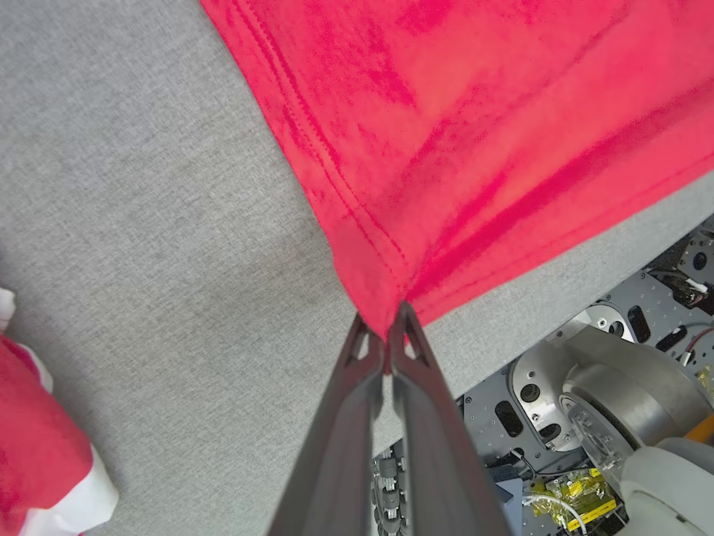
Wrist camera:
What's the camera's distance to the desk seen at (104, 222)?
6.1 inches
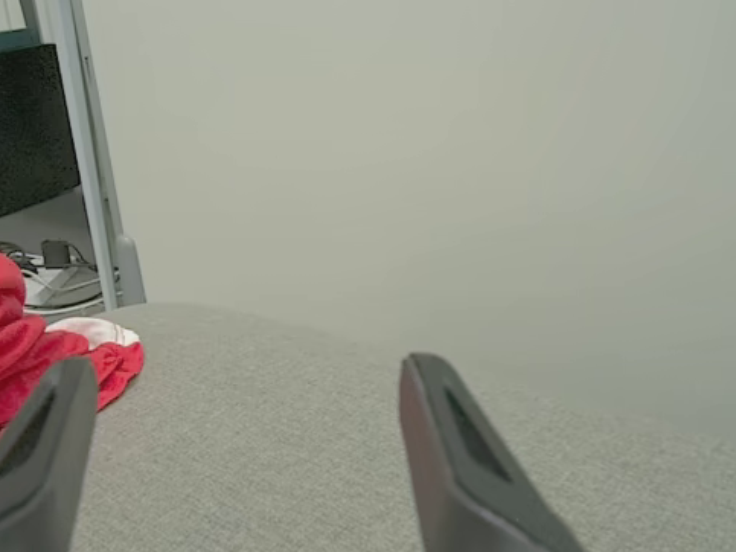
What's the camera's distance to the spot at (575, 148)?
27.3 inches
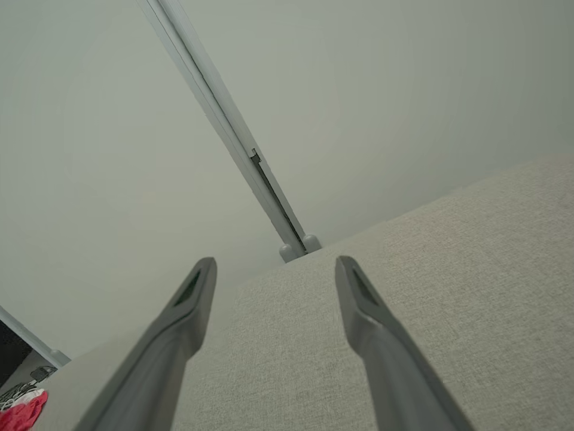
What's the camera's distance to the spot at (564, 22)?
22.7 inches
